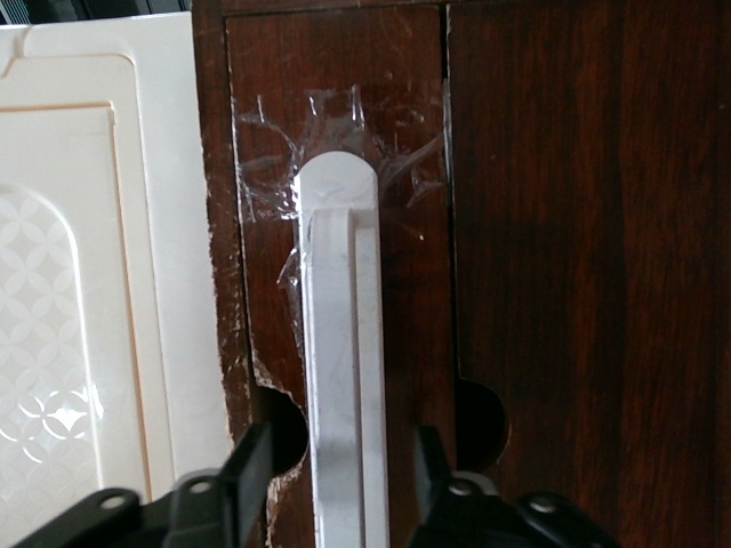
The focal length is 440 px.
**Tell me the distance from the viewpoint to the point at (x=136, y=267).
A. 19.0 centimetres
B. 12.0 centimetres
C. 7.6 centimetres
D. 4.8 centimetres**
A

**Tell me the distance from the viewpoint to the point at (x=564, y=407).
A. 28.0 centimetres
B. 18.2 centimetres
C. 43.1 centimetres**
B

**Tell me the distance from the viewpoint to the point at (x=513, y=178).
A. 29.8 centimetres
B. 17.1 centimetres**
B

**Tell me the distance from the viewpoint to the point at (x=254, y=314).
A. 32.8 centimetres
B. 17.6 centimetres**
B

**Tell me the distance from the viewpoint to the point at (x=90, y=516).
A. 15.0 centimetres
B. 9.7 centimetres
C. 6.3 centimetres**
B

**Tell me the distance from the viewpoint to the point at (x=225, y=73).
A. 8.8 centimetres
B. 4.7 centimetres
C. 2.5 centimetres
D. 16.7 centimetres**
D

